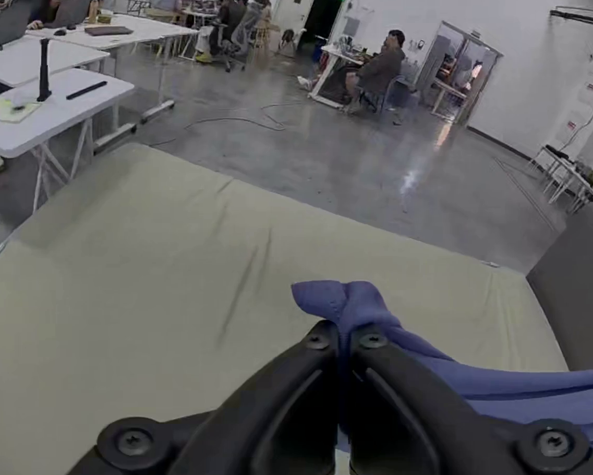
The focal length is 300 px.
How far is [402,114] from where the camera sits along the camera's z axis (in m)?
4.791

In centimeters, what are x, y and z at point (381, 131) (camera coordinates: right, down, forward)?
(113.9, -143.0, 371.7)

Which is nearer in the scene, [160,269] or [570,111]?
[160,269]

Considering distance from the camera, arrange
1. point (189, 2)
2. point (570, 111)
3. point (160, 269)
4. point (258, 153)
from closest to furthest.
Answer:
point (160, 269) < point (258, 153) < point (189, 2) < point (570, 111)

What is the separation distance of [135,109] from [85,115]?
5.952 feet

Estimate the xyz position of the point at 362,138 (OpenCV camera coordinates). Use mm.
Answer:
(762, -1148, 3261)

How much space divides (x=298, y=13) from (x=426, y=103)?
3.583 m

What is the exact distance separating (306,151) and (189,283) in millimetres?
2070

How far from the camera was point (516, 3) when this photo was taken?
3703 mm

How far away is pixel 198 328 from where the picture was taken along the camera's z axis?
68.2 centimetres

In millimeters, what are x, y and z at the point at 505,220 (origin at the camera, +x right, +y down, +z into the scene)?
(2366, -127, 2829)

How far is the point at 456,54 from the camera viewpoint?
16.360 feet

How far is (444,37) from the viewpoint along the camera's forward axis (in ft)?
15.619

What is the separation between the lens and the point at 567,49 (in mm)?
3895

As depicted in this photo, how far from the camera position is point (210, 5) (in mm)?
3538

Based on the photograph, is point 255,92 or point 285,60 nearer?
point 255,92

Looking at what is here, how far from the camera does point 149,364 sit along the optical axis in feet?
1.900

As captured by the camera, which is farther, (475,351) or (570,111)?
(570,111)

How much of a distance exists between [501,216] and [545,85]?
5136 millimetres

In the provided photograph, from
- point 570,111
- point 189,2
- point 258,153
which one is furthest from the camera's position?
point 570,111

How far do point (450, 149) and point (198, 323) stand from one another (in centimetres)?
468.3

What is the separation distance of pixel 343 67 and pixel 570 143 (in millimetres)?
5983

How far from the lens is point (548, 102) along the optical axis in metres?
4.889
